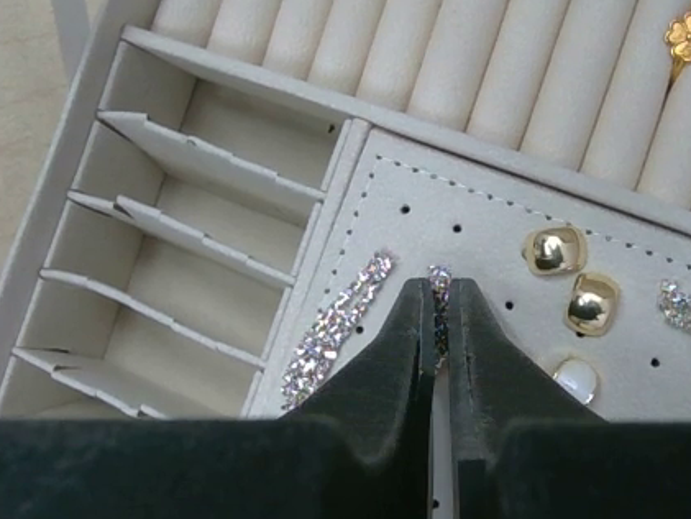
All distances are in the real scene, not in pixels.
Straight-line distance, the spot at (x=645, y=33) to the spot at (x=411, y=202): six centimetres.
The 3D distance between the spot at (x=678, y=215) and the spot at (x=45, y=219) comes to fourteen centimetres.
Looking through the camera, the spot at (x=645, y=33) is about fifteen centimetres away.
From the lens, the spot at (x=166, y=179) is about twenty-one centimetres away.
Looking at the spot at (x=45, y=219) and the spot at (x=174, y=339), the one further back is the spot at (x=174, y=339).
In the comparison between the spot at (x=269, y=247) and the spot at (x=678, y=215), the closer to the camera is the spot at (x=678, y=215).
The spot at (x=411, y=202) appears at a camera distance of sixteen centimetres.
